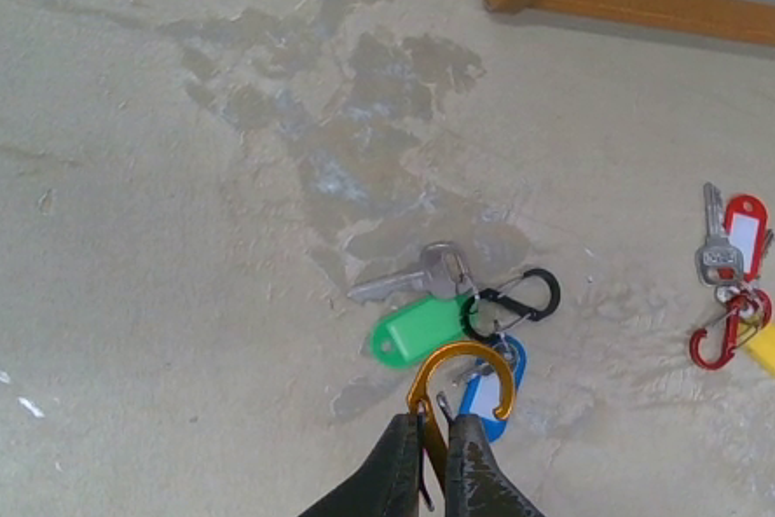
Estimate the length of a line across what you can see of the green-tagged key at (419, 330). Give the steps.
True size ≈ 4.3 cm
Edge pixels: (372, 354), (462, 309)
Size in the image = √((462 - 372)² + (354 - 309)²) = 101 px
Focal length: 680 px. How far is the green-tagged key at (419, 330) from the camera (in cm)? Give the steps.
Distance from the camera = focal length · true size / size in the image = 680 · 4.3 / 101 = 29.0 cm
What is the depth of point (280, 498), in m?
0.27
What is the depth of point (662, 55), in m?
0.35
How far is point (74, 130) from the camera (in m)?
0.25
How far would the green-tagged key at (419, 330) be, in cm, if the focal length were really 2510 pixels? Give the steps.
Distance from the camera = focal length · true size / size in the image = 2510 · 4.3 / 101 = 106.9 cm
